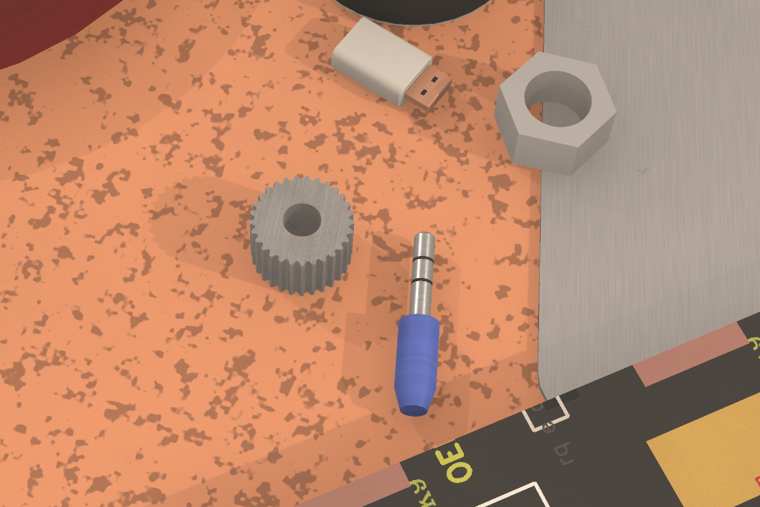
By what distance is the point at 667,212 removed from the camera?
0.526 metres

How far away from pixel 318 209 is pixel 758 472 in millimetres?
146

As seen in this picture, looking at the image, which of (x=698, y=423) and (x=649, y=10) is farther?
(x=649, y=10)

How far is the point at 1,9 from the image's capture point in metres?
0.541

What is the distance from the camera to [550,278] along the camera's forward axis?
0.512 meters

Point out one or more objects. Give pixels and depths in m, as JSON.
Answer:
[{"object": "nut", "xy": [562, 89], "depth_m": 0.537}, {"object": "plug", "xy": [389, 66], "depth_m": 0.538}]

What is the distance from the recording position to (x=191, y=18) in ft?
1.824

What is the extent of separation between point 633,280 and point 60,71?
19.3 centimetres

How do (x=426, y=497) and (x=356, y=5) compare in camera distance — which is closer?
(x=426, y=497)

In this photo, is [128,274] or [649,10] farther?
[649,10]

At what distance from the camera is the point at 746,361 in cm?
47.9

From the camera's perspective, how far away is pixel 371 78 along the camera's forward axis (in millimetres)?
537

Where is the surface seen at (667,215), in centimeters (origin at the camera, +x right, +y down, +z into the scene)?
(8.9, -1.2, 52.5)

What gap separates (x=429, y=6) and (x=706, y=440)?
16.9 centimetres

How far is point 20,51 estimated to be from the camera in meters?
0.519

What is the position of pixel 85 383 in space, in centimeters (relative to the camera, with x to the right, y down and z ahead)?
(-8.5, 3.7, 49.0)

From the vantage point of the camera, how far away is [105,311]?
0.502 metres
